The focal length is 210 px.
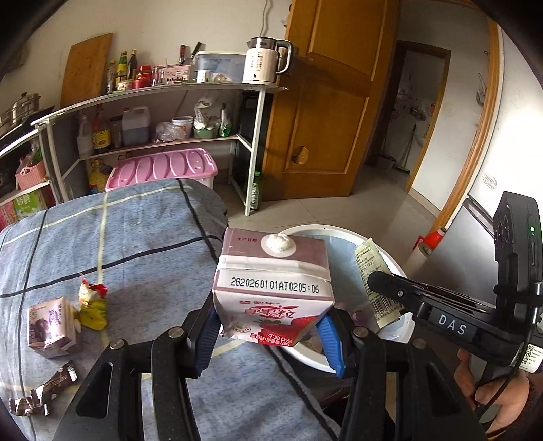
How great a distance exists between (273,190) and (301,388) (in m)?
1.233

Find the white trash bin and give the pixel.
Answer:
(390,261)

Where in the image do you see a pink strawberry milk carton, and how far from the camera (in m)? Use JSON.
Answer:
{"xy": [273, 287], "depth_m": 0.080}

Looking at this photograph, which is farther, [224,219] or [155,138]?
[155,138]

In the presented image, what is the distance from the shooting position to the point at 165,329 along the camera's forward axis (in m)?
0.175

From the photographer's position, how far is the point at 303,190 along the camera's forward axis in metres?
1.397

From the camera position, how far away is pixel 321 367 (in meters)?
0.174

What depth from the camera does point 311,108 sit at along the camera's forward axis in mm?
1006

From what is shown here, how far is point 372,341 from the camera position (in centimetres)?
6.8

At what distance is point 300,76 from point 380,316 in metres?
1.153

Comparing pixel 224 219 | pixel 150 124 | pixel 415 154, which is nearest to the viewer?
pixel 224 219

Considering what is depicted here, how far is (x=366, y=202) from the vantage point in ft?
5.337

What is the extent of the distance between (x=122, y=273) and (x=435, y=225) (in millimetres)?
1397

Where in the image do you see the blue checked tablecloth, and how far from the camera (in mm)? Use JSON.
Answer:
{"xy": [136, 237], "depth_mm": 258}

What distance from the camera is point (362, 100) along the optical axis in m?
1.047

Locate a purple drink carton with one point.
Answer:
(51, 327)

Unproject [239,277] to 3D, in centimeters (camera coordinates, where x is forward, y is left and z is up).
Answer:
(8.1, 1.2, -1.6)

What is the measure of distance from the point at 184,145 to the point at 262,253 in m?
1.230

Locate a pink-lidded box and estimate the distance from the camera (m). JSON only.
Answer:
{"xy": [163, 168], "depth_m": 0.854}

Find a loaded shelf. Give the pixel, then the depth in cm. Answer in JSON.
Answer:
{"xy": [170, 115], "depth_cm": 99.0}

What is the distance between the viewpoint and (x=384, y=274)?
0.516 feet

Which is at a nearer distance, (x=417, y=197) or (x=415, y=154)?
(x=417, y=197)

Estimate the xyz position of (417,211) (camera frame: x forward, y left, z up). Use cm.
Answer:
(175.3, -153.2, 26.6)
